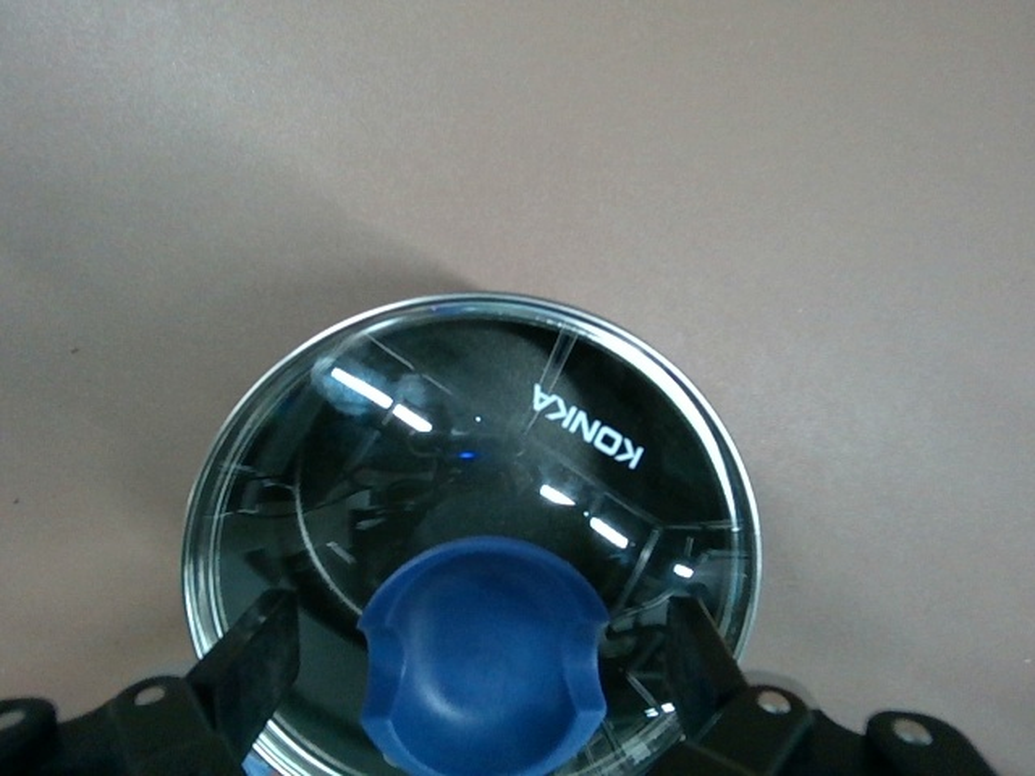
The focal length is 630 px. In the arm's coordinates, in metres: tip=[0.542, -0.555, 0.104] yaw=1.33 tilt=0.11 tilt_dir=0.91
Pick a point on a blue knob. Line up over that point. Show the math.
Blue knob: pixel (484, 679)
Where the gripper would land: (483, 631)
Error right in the image: about -0.001 m
Error up in the image: about 0.001 m
Image right, in the arm's axes = (cos(yaw), sin(yaw)) = (cos(1.33), sin(1.33)) = (0.238, 0.971)
Image up, in the arm's axes = (-sin(yaw), cos(yaw)) = (-0.971, 0.238)
Move = error right * image right + error up * image up = -0.001 * (0.238, 0.971) + 0.001 * (-0.971, 0.238) = (-0.001, -0.001) m
Goal = tip + move = (0.542, -0.555) + (-0.001, -0.001) = (0.541, -0.556) m
Distance to move = sqrt((-0.001)^2 + (-0.001)^2) = 0.001 m
Already lined up (within 0.02 m)? 0.001 < 0.02, so yes
